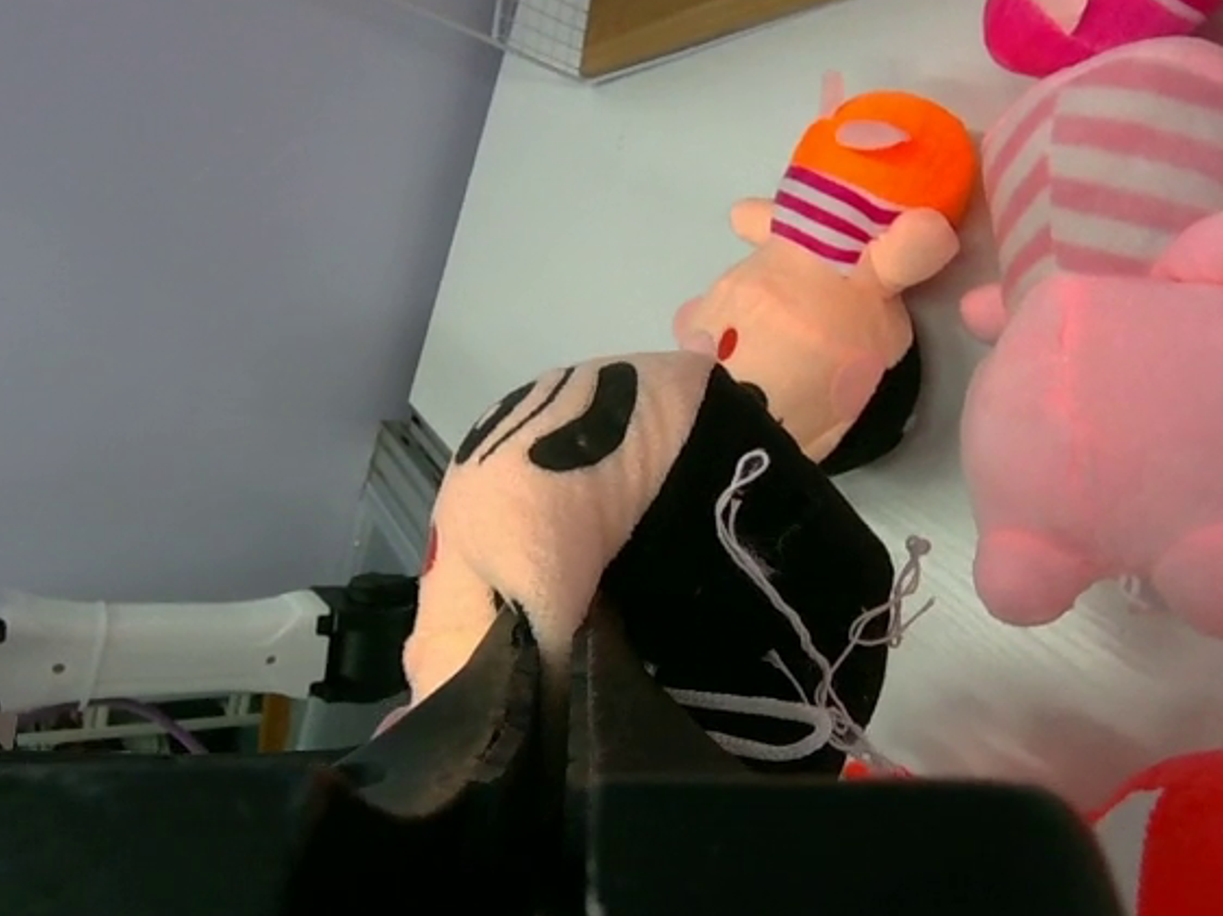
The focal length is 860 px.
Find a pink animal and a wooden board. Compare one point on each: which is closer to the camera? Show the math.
Pink animal: pixel (1126, 407), depth ≈ 25.9 cm
Wooden board: pixel (651, 11), depth ≈ 54.8 cm
Compare the depths: 25.9 < 54.8
Closer to the camera: pink animal
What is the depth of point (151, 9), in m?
0.621
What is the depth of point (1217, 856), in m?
0.221
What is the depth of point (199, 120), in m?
0.670
